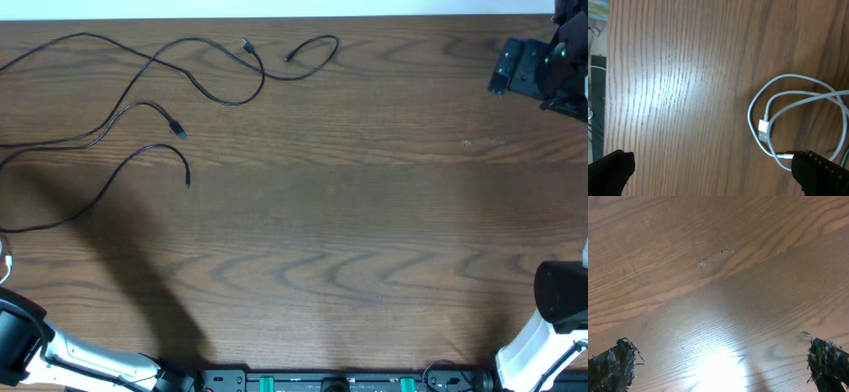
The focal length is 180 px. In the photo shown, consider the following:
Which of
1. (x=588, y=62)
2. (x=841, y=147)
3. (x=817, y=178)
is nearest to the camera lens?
(x=817, y=178)

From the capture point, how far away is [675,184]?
0.814 feet

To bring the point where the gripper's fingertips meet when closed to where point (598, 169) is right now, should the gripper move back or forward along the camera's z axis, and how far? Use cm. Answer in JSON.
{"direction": "back", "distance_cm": 2.4}

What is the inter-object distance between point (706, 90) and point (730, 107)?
3.6cm

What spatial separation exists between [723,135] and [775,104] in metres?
0.07

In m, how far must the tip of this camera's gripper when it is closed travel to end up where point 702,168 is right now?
0.16

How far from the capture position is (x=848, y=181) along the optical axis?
0.06 metres

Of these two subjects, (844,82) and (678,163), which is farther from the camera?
(678,163)

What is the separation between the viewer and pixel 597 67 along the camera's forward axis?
3.760ft

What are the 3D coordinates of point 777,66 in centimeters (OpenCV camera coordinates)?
(6.6, -3.6, 20.0)

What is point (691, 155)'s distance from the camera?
0.24m

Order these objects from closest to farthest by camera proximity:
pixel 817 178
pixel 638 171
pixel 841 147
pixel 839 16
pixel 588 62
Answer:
1. pixel 817 178
2. pixel 839 16
3. pixel 841 147
4. pixel 638 171
5. pixel 588 62

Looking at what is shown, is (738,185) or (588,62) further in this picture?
(588,62)

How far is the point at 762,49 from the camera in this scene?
0.20 m

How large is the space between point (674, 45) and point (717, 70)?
2.38 inches

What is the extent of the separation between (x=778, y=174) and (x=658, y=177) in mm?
165

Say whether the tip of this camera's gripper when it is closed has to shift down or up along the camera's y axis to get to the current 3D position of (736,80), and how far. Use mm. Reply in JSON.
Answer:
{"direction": "up", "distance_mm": 55}

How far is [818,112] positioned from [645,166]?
23.9 cm

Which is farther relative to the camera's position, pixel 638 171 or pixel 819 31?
pixel 638 171

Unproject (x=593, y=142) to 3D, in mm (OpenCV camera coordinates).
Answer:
(-916, 328, 1255)

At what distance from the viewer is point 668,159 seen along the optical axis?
9.57 inches

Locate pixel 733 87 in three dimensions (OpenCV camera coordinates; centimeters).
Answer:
(1.8, -1.3, 21.2)

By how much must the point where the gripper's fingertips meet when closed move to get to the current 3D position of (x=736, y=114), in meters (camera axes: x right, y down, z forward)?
(0.025, -0.014, 0.122)

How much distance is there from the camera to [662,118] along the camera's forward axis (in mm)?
234

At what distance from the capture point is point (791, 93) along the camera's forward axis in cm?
20.3

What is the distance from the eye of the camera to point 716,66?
0.21 metres

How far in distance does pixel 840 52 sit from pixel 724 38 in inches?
4.89
